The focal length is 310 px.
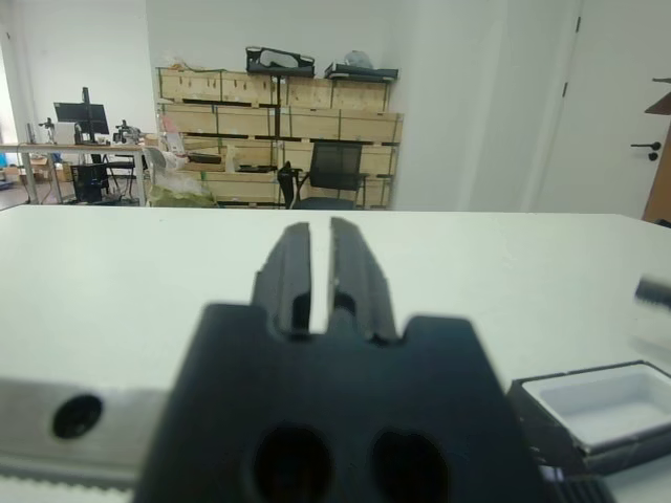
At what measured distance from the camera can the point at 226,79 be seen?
2437mm

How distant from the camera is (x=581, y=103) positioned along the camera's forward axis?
2.045 meters

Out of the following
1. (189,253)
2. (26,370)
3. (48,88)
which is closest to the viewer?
(26,370)

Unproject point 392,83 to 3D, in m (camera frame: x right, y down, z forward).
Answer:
(0.613, -1.375, 2.504)

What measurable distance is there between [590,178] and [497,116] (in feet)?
2.447

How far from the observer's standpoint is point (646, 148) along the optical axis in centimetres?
173.6

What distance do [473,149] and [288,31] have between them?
5.673 ft

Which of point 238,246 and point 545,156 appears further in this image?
point 545,156

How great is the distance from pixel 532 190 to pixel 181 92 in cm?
286.1

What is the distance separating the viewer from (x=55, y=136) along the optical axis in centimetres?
265.0

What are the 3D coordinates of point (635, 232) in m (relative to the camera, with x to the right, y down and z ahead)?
(0.648, -0.042, 0.613)

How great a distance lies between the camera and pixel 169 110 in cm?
248.7

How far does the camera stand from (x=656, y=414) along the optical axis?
0.551ft

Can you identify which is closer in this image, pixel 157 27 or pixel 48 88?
pixel 157 27

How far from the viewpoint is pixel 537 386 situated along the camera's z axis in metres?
0.170

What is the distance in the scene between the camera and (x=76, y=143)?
2719 mm

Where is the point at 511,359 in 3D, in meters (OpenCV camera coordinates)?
(0.142, 0.079, 0.226)

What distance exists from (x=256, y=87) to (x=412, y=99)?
1.217m

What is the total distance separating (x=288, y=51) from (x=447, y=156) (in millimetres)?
1528

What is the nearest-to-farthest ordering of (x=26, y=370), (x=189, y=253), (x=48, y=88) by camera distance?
(x=26, y=370), (x=189, y=253), (x=48, y=88)

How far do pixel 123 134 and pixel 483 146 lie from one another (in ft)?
10.056

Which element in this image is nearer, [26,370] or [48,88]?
[26,370]

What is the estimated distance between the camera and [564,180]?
2191 millimetres
